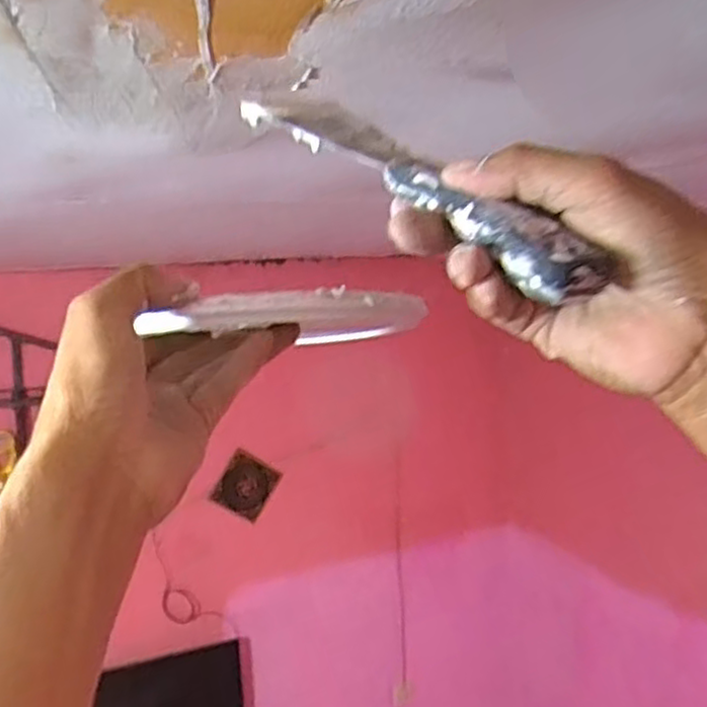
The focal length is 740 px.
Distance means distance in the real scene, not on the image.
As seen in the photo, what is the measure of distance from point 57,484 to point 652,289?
0.20 metres

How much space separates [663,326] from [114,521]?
190 millimetres

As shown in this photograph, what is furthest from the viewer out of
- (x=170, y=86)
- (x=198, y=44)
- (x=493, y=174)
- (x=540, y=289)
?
(x=170, y=86)

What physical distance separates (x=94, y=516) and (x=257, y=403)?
2.42 meters

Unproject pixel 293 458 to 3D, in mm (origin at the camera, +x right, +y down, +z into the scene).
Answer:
(-222, 386, 2716)

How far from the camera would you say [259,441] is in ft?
8.75

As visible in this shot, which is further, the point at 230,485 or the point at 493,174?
the point at 230,485

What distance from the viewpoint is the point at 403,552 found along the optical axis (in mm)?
2827

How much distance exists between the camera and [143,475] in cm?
26.4

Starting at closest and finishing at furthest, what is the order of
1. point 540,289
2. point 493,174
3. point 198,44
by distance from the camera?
point 540,289, point 493,174, point 198,44

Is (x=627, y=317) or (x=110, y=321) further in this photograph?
(x=110, y=321)

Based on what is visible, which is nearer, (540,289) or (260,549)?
(540,289)

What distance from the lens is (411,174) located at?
277 mm

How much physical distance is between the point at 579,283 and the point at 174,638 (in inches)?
100.90

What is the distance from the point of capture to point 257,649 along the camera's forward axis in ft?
8.74

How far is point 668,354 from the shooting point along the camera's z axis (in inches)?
9.22

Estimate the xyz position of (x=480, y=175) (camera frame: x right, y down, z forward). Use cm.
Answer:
(4.4, -6.2, 25.6)

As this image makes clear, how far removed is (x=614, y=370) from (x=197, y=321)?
0.17 metres

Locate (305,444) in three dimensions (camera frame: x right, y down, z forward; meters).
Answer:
(-0.176, 0.332, 2.706)

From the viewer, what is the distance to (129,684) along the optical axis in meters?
2.48

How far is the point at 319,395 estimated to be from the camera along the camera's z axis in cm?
268.9

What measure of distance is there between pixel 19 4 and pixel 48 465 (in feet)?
0.58

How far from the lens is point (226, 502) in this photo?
263.3 cm
